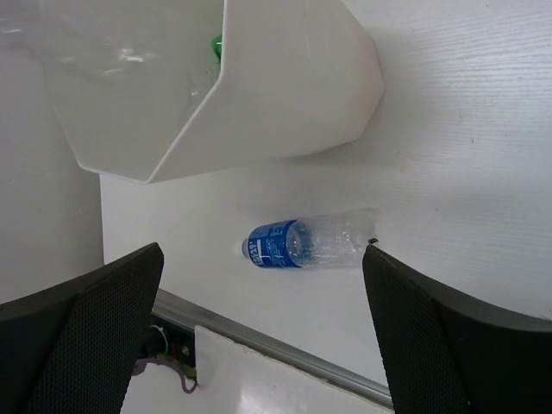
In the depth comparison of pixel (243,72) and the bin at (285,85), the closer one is pixel (243,72).
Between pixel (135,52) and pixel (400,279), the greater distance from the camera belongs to pixel (135,52).
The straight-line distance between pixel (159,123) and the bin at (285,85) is 16.7 cm.
